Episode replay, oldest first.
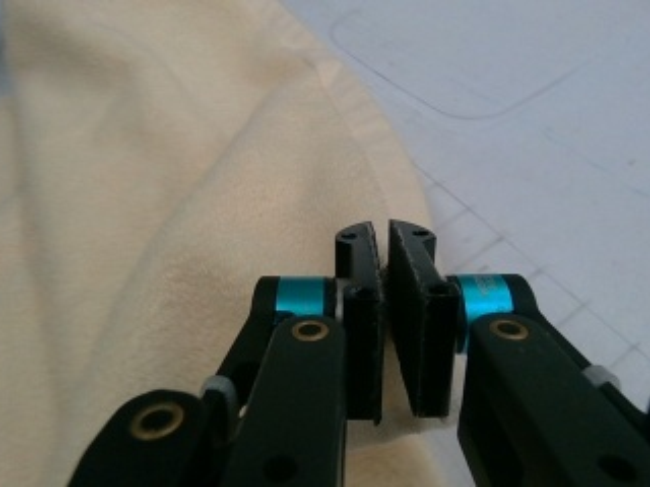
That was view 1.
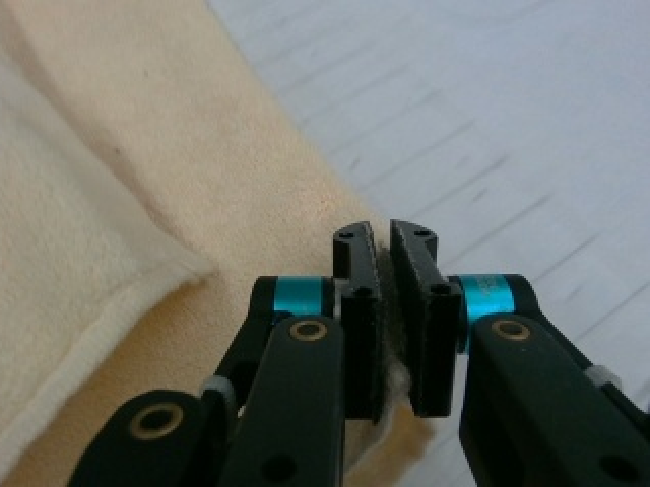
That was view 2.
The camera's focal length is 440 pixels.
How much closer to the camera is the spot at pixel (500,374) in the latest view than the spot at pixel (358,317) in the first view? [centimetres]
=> 2.2
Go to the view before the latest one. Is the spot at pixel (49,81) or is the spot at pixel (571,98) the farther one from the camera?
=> spot at pixel (49,81)
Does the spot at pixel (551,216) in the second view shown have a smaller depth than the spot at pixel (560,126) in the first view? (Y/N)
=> Y
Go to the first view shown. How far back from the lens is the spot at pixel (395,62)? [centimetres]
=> 25.9
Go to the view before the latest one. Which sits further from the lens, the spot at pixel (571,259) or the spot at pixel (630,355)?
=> spot at pixel (571,259)
